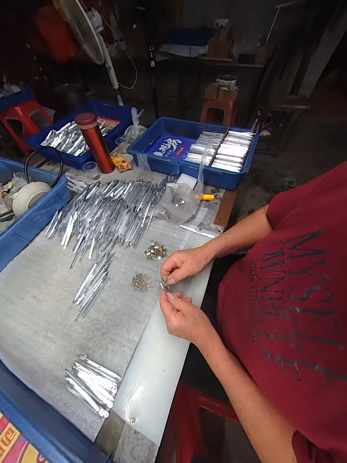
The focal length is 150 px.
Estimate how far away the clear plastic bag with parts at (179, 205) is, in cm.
45.8
